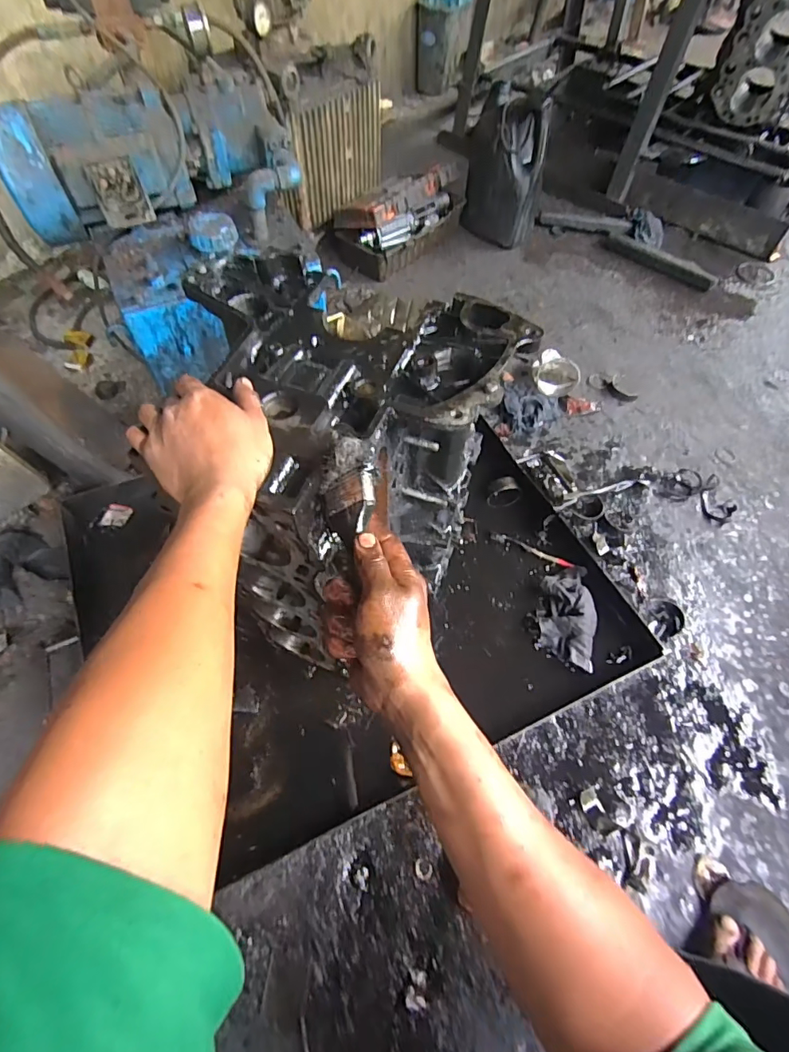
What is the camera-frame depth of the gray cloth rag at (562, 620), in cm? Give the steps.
Opposite edges: (574, 567), (564, 664)
Physical size across the line of sight ≈ 16.3 cm
Apparent size = √((574 - 564)² + (664 - 567)²) = 98 px
Focal length ≈ 490 px
Depth = focal length · physical size / apparent size = 490 · 16.3 / 98 = 81.5 cm
